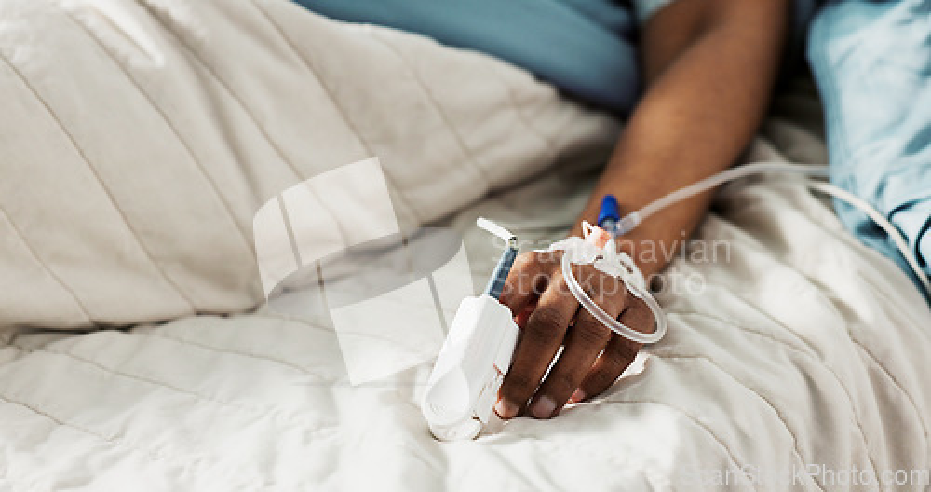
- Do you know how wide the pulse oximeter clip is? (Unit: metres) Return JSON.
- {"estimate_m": 0.03}
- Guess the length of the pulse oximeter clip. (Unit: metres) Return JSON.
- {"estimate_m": 0.10}
